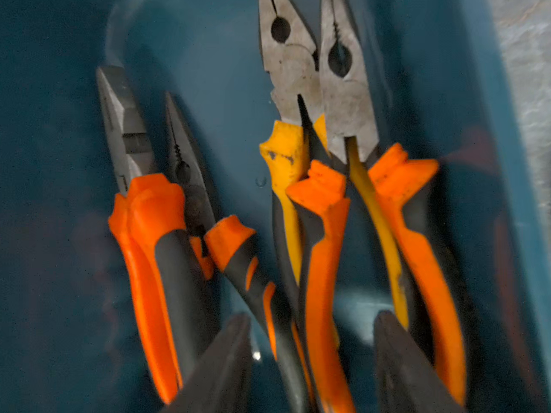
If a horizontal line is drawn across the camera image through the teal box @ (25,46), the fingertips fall below it.
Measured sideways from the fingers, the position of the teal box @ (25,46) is 0.114 m left.
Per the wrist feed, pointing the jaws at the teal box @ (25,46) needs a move up.
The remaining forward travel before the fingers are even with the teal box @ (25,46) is 0.062 m.
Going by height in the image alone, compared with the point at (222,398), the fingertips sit higher.
